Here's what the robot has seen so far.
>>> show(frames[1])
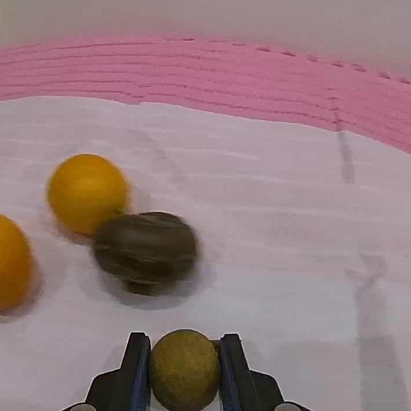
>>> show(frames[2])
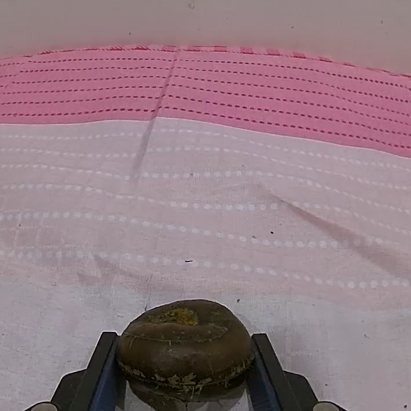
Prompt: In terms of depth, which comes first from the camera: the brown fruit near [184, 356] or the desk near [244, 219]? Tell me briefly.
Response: The brown fruit is in front.

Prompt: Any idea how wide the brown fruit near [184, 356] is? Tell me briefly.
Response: About 4.1 cm across.

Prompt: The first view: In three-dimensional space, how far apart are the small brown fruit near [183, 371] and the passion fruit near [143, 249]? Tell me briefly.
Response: My estimate is 4.4 cm.

